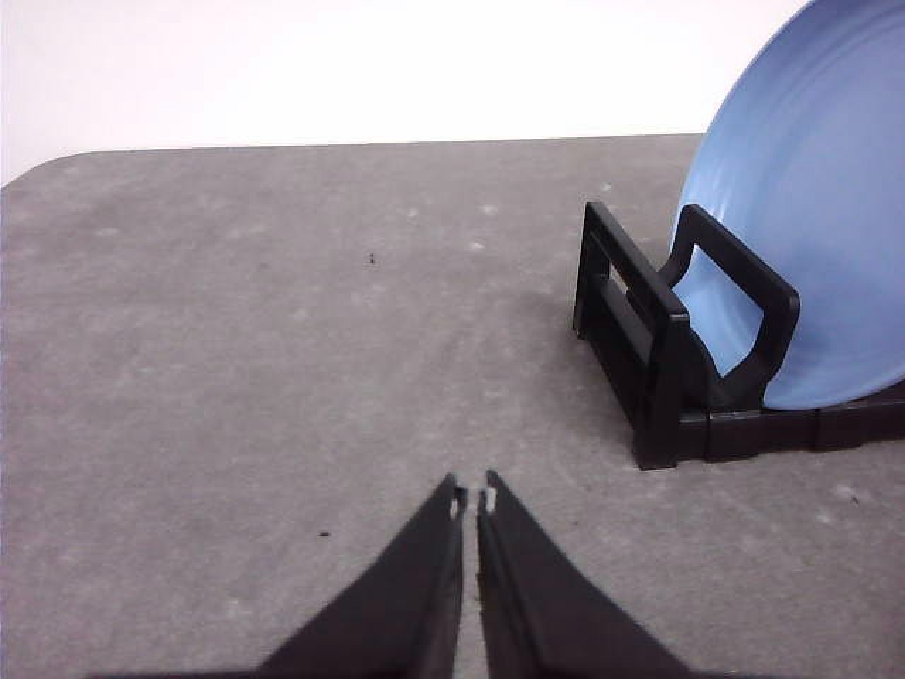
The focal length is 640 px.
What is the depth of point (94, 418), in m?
0.318
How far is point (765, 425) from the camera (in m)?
0.280
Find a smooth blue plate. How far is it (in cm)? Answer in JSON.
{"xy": [799, 161], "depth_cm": 32.8}
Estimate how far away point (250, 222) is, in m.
0.520
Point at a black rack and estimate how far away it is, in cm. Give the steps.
Position in the image: (689, 410)
Endpoints: (725, 228), (749, 456)
Span in the image = √((749 - 725)² + (456 - 228)²) = 229 px
True span ≈ 10.5 cm
Distance = focal length · true span / span in the image = 640 · 10.5 / 229 = 29.3 cm
